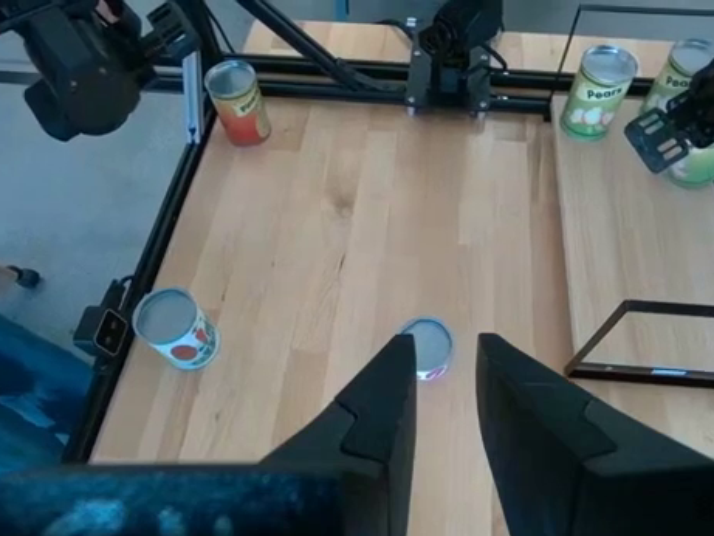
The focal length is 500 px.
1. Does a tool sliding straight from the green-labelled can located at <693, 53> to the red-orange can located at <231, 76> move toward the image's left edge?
Yes
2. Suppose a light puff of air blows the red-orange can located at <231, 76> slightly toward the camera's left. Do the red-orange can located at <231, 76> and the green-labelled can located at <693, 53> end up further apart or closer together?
Further apart
